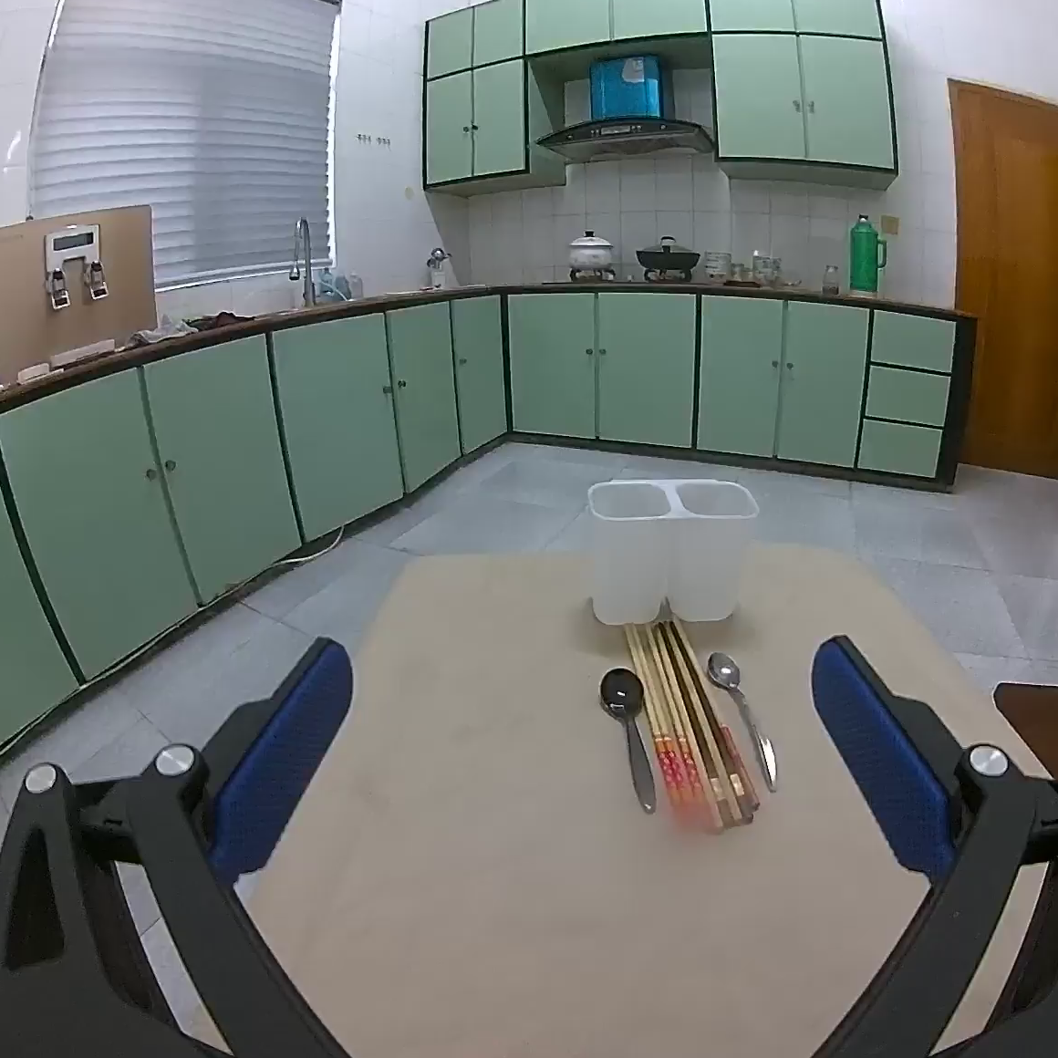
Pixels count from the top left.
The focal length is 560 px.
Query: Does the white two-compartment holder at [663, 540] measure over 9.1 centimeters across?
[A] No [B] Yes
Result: B
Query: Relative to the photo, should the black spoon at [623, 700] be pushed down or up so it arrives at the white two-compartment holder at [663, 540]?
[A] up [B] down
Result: A
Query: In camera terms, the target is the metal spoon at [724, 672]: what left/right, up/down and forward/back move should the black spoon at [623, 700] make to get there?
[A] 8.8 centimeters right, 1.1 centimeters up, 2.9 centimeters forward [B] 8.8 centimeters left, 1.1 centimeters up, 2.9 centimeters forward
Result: A
